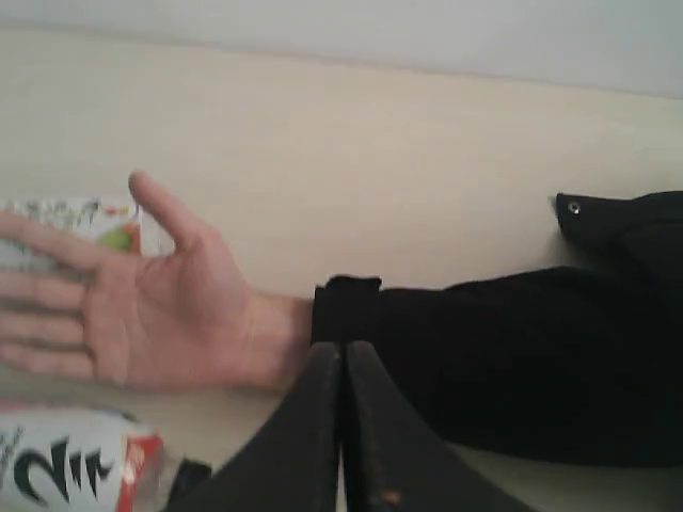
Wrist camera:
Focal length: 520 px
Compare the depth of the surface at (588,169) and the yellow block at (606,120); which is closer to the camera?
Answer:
This photo doesn't show any yellow block.
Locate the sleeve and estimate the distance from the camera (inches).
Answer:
(512,341), 13.1in
